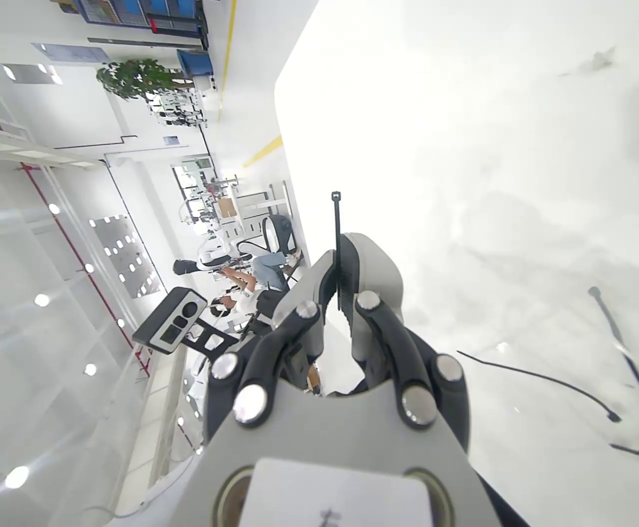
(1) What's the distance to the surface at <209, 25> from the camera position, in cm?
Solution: 354
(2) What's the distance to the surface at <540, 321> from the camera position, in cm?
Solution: 17
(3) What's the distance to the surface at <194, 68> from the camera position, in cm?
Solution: 411
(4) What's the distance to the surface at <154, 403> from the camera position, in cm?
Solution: 466
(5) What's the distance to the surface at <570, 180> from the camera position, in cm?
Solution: 13
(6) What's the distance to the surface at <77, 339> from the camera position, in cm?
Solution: 397
